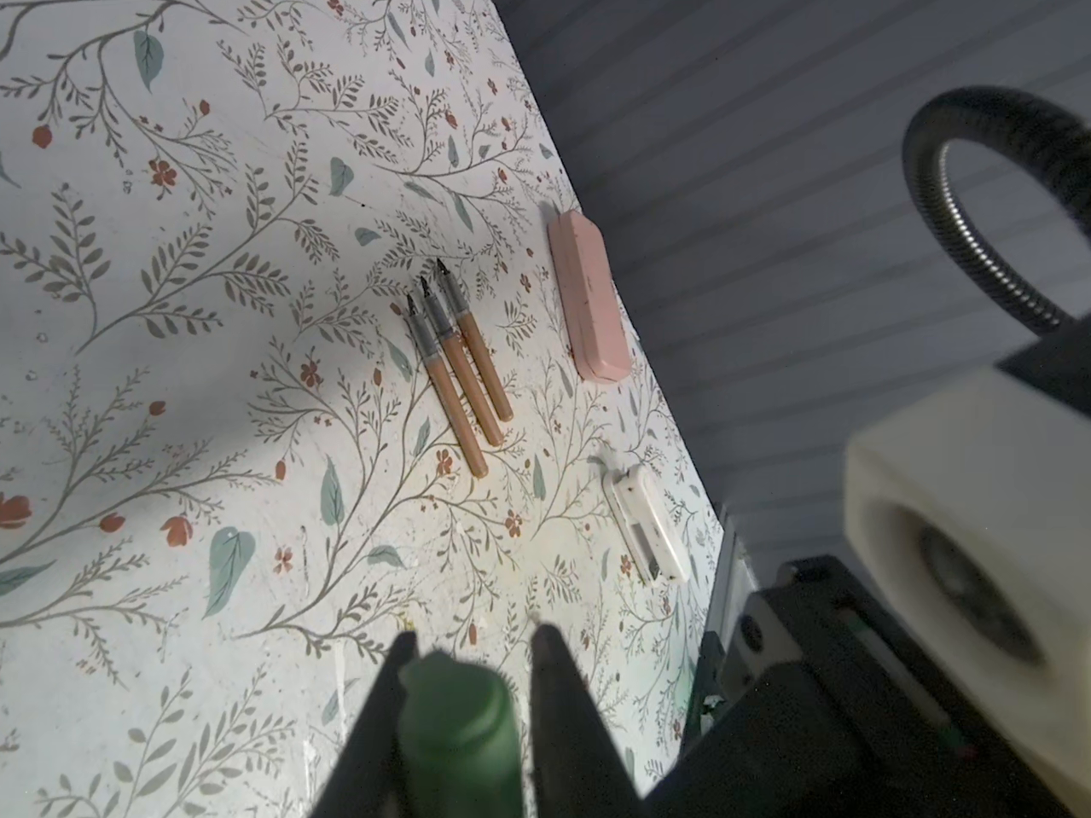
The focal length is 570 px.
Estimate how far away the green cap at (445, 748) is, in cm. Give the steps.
Actual size ≈ 1.4 cm
Edges: (402, 754), (518, 740)
Size in the image = √((518 - 402)² + (754 - 740)²) = 117 px
Distance = focal length × actual size / size in the image = 570 × 1.4 / 117 = 6.8 cm
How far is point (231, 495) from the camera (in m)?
0.247
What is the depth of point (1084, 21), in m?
0.496
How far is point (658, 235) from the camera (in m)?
0.713
